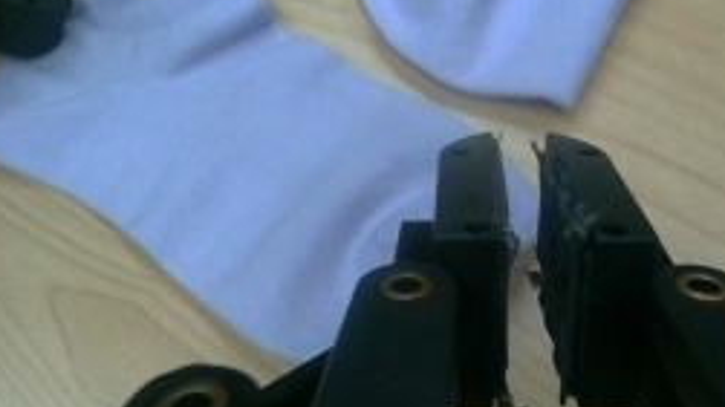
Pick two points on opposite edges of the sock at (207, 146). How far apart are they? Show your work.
Real size ~ 8.0 cm
Endpoints: (139, 241), (290, 33)
Size in pixels = sqrt((290 - 139)**2 + (241 - 33)**2) = 257 px
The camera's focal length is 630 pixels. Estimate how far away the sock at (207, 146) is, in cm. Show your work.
Depth = focal length * real size / size in pixels = 630 * 8.0 / 257 = 19.6 cm
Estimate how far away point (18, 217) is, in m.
0.18
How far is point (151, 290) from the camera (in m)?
0.17
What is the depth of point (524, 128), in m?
0.19
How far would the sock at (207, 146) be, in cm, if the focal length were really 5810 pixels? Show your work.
Depth = focal length * real size / size in pixels = 5810 * 8.0 / 257 = 180.9 cm
